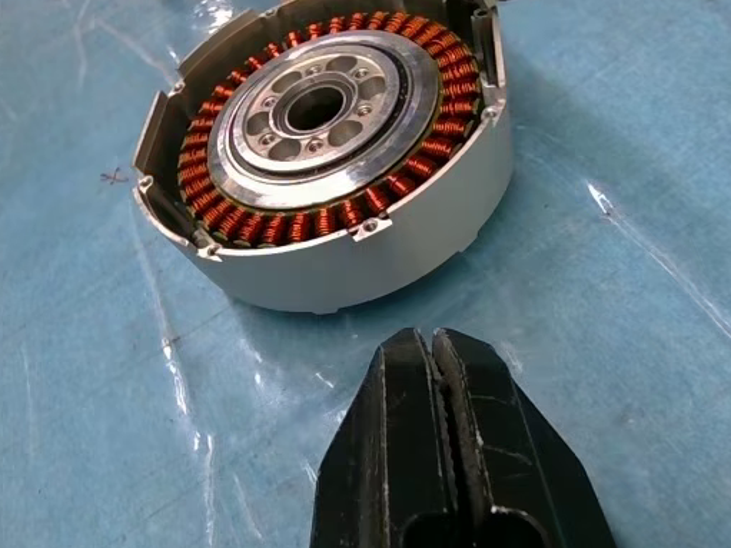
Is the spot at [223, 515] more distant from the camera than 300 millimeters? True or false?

False

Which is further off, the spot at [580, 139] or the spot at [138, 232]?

I think the spot at [138, 232].

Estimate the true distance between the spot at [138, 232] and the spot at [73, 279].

About 24 millimeters apart.

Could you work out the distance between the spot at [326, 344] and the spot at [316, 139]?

Approximately 48 millimeters.

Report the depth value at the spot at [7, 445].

Approximately 144 millimeters.

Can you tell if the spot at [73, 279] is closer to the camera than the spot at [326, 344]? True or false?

False

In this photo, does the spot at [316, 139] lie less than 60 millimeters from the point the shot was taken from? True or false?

False

